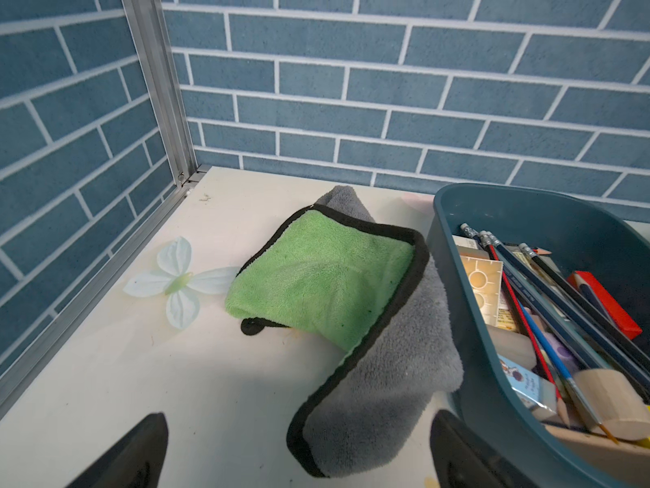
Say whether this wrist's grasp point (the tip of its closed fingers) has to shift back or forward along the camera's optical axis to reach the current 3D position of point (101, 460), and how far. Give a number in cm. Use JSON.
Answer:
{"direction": "back", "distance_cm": 3.0}

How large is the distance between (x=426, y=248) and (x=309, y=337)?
0.122 metres

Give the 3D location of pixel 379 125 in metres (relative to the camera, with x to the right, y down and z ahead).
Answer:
(0.072, -0.152, 0.398)

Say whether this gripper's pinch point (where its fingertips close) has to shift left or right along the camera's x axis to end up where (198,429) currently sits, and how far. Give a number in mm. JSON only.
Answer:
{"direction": "left", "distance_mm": 74}

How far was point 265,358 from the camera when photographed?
0.685 feet

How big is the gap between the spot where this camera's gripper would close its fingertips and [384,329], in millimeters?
66

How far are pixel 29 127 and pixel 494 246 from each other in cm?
45.3

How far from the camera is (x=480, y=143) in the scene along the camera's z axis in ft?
1.295

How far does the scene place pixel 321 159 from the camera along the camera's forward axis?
437mm

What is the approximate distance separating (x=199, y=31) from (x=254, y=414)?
0.427m

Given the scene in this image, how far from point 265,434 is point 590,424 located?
0.662ft

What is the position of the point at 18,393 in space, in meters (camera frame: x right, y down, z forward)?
(-0.220, 0.099, 0.167)

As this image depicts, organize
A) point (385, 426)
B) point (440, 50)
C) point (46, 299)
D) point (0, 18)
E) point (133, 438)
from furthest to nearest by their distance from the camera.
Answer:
point (440, 50) → point (46, 299) → point (0, 18) → point (385, 426) → point (133, 438)

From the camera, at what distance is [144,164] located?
37.9 centimetres

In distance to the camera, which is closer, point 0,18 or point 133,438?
point 133,438

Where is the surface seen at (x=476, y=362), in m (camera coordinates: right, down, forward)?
(0.091, 0.068, 0.172)

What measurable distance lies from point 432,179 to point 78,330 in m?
0.457

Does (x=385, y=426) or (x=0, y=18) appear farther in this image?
(x=0, y=18)

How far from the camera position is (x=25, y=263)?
23.2 cm

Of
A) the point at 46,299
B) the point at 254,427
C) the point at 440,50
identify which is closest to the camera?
the point at 254,427

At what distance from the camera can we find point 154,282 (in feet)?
0.811

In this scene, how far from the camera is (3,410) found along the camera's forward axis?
0.160 meters

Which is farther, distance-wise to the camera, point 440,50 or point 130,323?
point 440,50

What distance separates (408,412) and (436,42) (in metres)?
0.360

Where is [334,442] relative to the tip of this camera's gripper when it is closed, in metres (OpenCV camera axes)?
(0.014, 0.045, 0.052)

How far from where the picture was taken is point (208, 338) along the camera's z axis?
0.214m

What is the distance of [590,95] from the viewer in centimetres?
34.6
